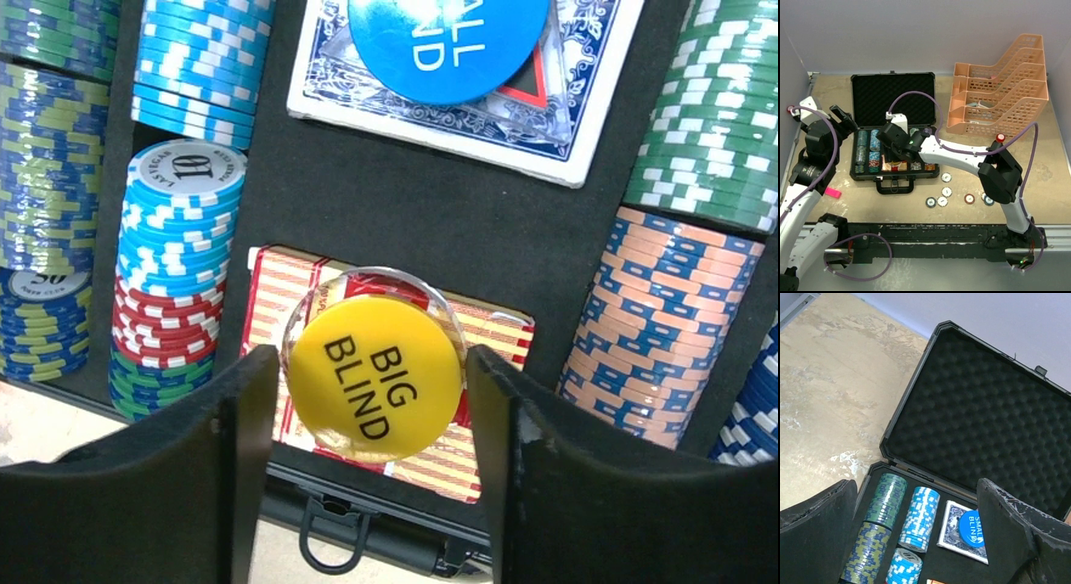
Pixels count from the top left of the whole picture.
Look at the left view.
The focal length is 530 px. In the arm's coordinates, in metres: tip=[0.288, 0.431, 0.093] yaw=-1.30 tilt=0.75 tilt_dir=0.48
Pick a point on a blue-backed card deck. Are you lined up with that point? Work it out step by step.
Blue-backed card deck: pixel (339, 85)
Going straight down, the gripper lands at: (373, 352)
Offset right in the image ≈ -0.012 m
Offset up in the image ≈ 0.076 m
Image right, in the arm's axes = (cos(yaw), sin(yaw)) = (cos(-1.30), sin(-1.30)) = (0.267, -0.964)
Image up, in the arm's axes = (-sin(yaw), cos(yaw)) = (0.964, 0.267)
Move = offset right · image right + offset up · image up = -0.012 · (0.267, -0.964) + 0.076 · (0.964, 0.267) = (0.070, 0.032) m
New position = tip + move = (0.288, 0.431) + (0.070, 0.032) = (0.358, 0.463) m
Distance to move = √(0.070² + 0.032²) = 0.077 m
Lined up (within 0.02 m)? 0.077 ≥ 0.02, so no
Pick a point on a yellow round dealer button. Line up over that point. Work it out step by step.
Yellow round dealer button: pixel (376, 377)
Going straight down, the gripper lands at: (373, 352)
Offset right in the image ≈ 0.001 m
Offset up in the image ≈ -0.008 m
Image right, in the arm's axes = (cos(yaw), sin(yaw)) = (cos(-1.30), sin(-1.30)) = (0.267, -0.964)
Image up, in the arm's axes = (-sin(yaw), cos(yaw)) = (0.964, 0.267)
Move = offset right · image right + offset up · image up = 0.001 · (0.267, -0.964) + (-0.008) · (0.964, 0.267) = (-0.007, -0.003) m
New position = tip + move = (0.288, 0.431) + (-0.007, -0.003) = (0.281, 0.428) m
Distance to move = √((-0.007)² + (-0.003)²) = 0.008 m
Lined up before the move (within 0.02 m)? 0.008 < 0.02, so yes
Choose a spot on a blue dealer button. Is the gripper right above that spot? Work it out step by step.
Blue dealer button: pixel (448, 30)
Going straight down, the gripper lands at: (373, 352)
Offset right in the image ≈ 0.021 m
Offset up in the image ≈ 0.083 m
Image right, in the arm's axes = (cos(yaw), sin(yaw)) = (cos(-1.30), sin(-1.30)) = (0.267, -0.964)
Image up, in the arm's axes = (-sin(yaw), cos(yaw)) = (0.964, 0.267)
Move = offset right · image right + offset up · image up = 0.021 · (0.267, -0.964) + 0.083 · (0.964, 0.267) = (0.086, 0.002) m
New position = tip + move = (0.288, 0.431) + (0.086, 0.002) = (0.374, 0.433) m
Distance to move = √(0.086² + 0.002²) = 0.086 m
Lined up (within 0.02 m)? 0.086 ≥ 0.02, so no
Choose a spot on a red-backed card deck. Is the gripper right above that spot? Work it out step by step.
Red-backed card deck: pixel (278, 286)
Going straight down, the gripper lands at: (373, 352)
Offset right in the image ≈ -0.033 m
Offset up in the image ≈ 0.016 m
Image right, in the arm's axes = (cos(yaw), sin(yaw)) = (cos(-1.30), sin(-1.30)) = (0.267, -0.964)
Image up, in the arm's axes = (-sin(yaw), cos(yaw)) = (0.964, 0.267)
Move = offset right · image right + offset up · image up = -0.033 · (0.267, -0.964) + 0.016 · (0.964, 0.267) = (0.007, 0.036) m
New position = tip + move = (0.288, 0.431) + (0.007, 0.036) = (0.295, 0.467) m
Distance to move = √(0.007² + 0.036²) = 0.037 m
Lined up (within 0.02 m)? 0.037 ≥ 0.02, so no
